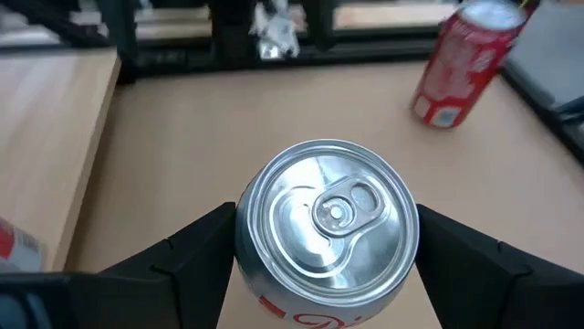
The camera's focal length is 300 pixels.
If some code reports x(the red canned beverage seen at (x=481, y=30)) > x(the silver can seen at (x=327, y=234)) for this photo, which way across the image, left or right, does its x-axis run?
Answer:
Right.
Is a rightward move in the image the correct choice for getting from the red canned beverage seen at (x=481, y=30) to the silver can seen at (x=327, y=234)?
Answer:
No.
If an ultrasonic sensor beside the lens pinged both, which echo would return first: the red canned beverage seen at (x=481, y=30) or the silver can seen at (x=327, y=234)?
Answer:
The silver can.
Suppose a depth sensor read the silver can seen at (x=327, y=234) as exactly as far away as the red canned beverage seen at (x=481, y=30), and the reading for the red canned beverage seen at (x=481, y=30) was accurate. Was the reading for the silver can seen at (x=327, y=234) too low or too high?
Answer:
Too high.
